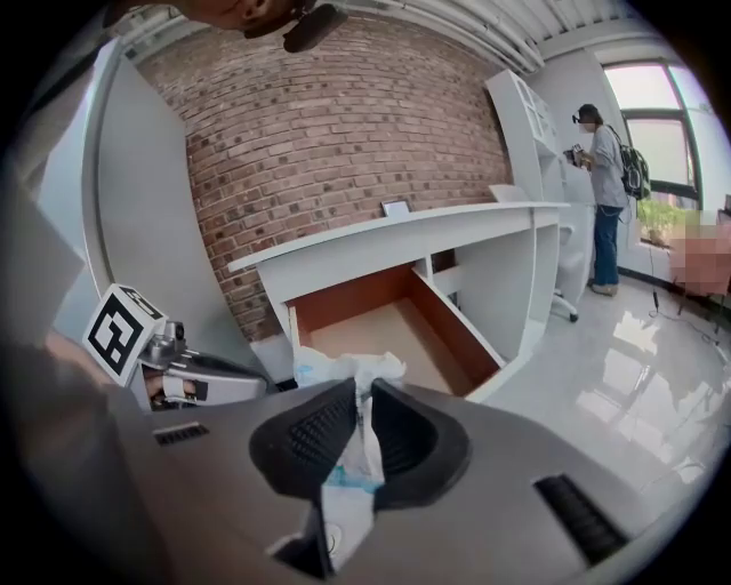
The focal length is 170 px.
Question: Tell me whether the brick wall at 344,147 is closer to the camera than the drawer at 388,331. Reply YES or NO.
Answer: NO

Question: Determine whether point 305,179 or point 313,255 is closer to the camera.
Answer: point 313,255

Question: How far back from the lens is point 452,184?
Answer: 0.915 m

Question: What's the camera depth reading for point 393,269?
Answer: 0.379 m

Question: What's the camera depth reading for point 344,190?
Answer: 0.747 m

Question: How far is point 382,143 from me, looking through this camera?
Answer: 0.722 m

Question: Tell me how far it is between the drawer at 388,331 and the brick wall at 344,147.
Answer: 0.859 m

